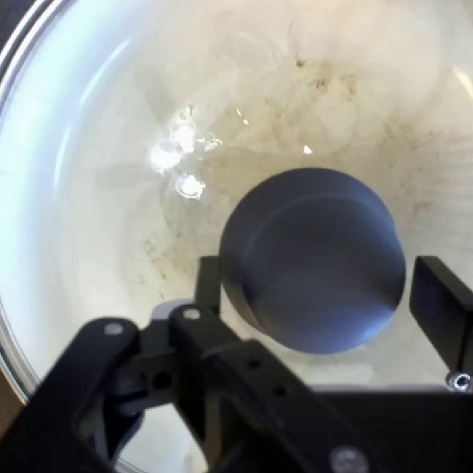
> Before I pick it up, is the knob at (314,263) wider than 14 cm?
no
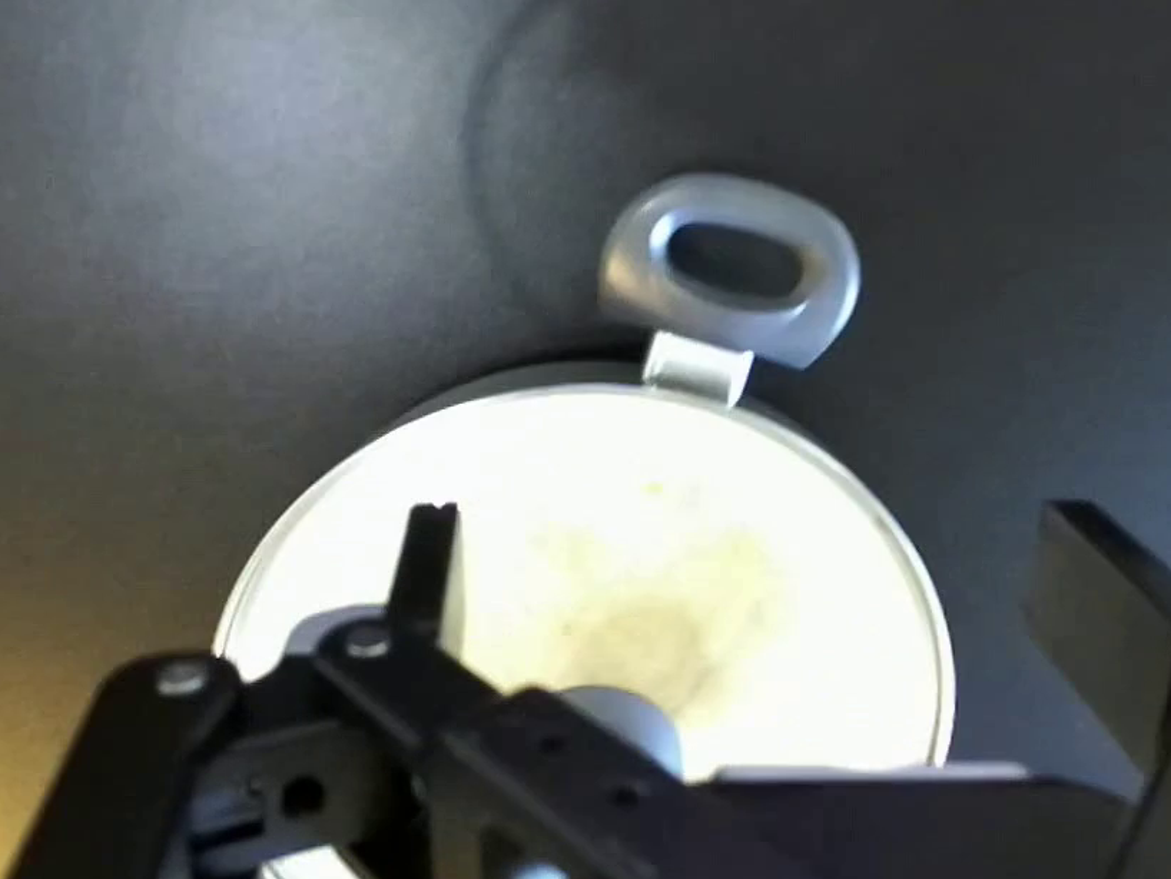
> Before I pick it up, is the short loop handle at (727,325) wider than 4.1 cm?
yes
